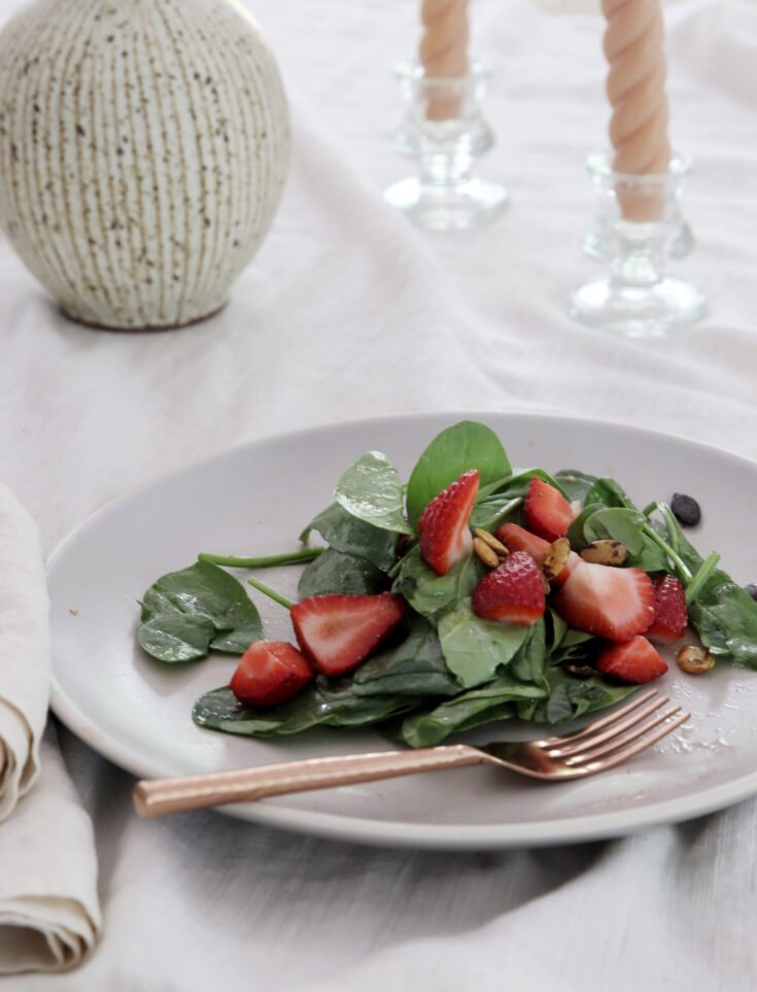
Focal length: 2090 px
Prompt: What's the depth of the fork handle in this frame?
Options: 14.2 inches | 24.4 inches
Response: 24.4 inches

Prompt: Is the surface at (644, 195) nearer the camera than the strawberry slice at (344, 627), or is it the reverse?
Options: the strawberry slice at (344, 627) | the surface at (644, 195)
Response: the strawberry slice at (344, 627)

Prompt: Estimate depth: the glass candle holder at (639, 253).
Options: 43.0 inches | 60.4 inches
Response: 43.0 inches

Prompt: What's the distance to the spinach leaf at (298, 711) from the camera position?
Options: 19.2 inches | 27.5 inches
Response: 27.5 inches

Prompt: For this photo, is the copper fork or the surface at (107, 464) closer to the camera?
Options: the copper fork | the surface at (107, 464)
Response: the copper fork

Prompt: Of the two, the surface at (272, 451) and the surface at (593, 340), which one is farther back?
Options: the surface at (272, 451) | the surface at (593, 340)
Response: the surface at (593, 340)

